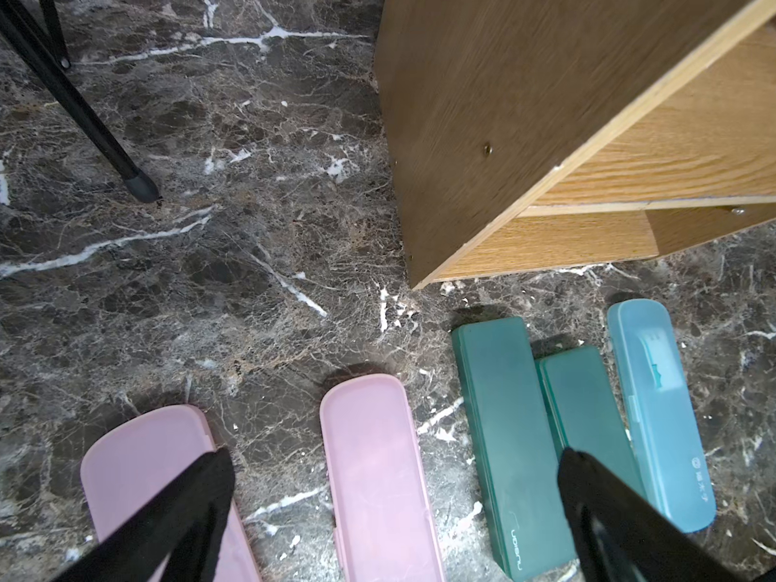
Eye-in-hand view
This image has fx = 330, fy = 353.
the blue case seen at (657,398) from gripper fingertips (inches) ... 14.5
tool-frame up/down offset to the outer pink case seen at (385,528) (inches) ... down by 7.2
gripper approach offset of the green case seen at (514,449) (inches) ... 5.1
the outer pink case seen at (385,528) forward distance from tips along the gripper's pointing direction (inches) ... 3.2
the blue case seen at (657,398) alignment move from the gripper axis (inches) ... right by 10.6; down by 6.6
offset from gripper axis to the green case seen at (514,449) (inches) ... right by 3.9; down by 6.3
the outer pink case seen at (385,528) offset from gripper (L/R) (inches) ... left by 0.5
